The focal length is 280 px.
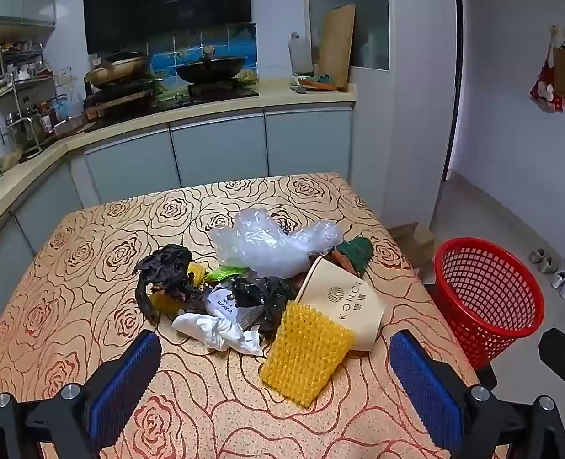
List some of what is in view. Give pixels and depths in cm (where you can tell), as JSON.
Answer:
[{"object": "tipped paper cup", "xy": [342, 304], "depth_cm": 25.6}, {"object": "crumpled white wrapper", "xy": [219, 331], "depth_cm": 24.2}, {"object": "yellow foam net", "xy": [306, 359]}, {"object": "rose-patterned tablecloth", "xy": [191, 445], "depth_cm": 17.6}, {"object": "clear plastic bag", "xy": [269, 243]}]

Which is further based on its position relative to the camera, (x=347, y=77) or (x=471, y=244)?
(x=347, y=77)

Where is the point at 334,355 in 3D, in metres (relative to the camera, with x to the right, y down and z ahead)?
(0.044, 0.104, 0.216)

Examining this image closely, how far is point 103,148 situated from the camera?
89.6 cm

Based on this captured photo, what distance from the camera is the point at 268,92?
1107mm

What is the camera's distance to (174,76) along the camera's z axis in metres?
1.29

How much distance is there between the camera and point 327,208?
48.2 centimetres

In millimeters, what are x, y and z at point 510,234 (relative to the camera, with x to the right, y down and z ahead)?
(1609, -9, 1514)

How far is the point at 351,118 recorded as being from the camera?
111.8 centimetres

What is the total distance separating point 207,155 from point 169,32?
2.514ft

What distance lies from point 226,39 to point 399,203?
1.21 meters

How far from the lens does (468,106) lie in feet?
5.89

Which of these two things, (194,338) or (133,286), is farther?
(133,286)

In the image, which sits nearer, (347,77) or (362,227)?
(362,227)

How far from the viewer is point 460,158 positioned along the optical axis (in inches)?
81.23

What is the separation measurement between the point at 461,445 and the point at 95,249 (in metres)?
0.52

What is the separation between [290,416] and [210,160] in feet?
3.30

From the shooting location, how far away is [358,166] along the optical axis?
3.888ft
